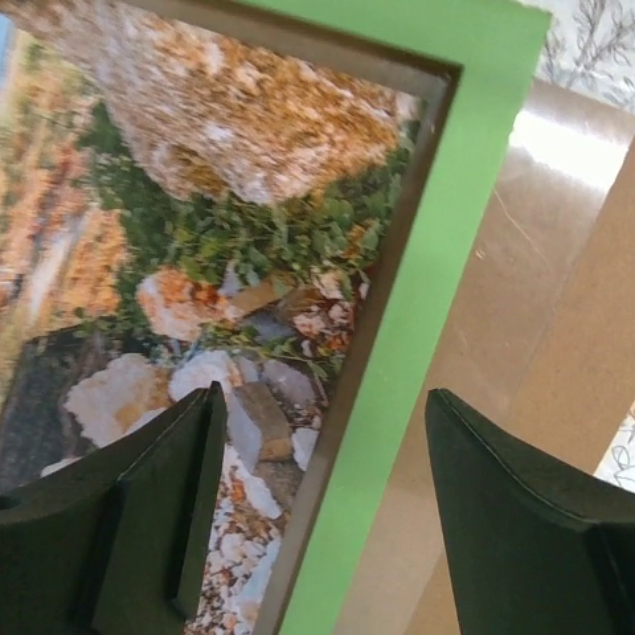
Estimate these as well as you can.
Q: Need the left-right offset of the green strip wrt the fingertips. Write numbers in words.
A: Five centimetres to the right
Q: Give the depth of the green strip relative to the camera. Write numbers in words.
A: Seventeen centimetres
